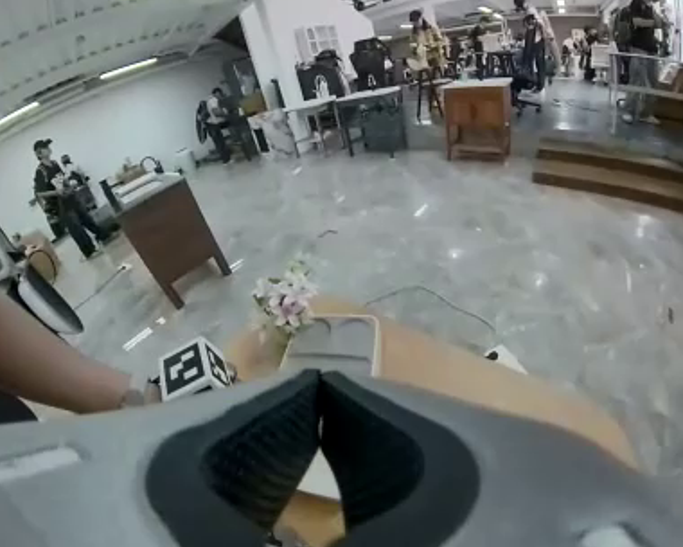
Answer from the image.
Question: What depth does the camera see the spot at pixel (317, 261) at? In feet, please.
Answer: 6.0

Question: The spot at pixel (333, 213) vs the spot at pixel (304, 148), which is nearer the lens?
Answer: spot at pixel (333, 213)

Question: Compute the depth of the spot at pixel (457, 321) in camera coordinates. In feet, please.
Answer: 4.0

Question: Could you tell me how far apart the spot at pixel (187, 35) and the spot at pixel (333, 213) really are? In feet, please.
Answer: 15.6

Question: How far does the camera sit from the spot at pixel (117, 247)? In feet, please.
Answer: 9.4

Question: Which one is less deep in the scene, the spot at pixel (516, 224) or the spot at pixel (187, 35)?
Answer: spot at pixel (516, 224)

